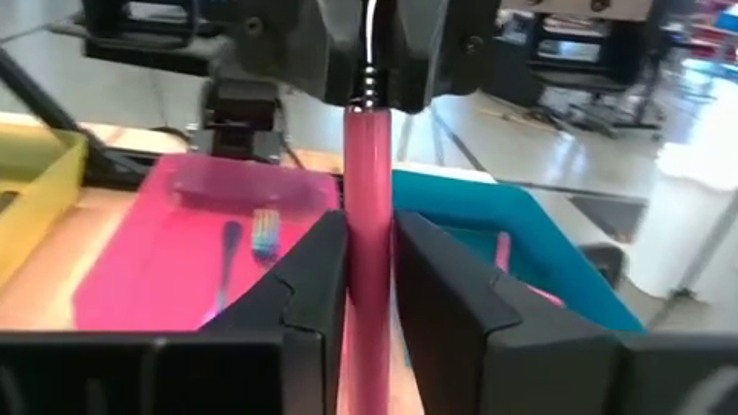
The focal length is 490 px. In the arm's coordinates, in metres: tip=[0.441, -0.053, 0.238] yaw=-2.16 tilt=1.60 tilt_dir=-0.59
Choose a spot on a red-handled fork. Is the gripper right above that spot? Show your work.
Red-handled fork: at (366, 217)
Going straight down, the gripper lands at: (374, 226)
Offset right in the picture ≈ -0.005 m
Offset up in the picture ≈ -0.009 m
Picture right, in the arm's axes = (cos(yaw), sin(yaw)) = (cos(-2.16), sin(-2.16)) = (-0.556, -0.831)
Picture up, in the arm's axes = (-sin(yaw), cos(yaw)) = (0.831, -0.556)
Move = offset right × picture right + offset up × picture up = -0.005 × (-0.556, -0.831) + (-0.009) × (0.831, -0.556) = (-0.005, 0.009) m
Goal = tip + move = (0.441, -0.053) + (-0.005, 0.009) = (0.436, -0.044) m
Distance to move = √((-0.005)² + 0.009²) = 0.010 m
Lined up (within 0.02 m)? 0.010 < 0.02, so yes
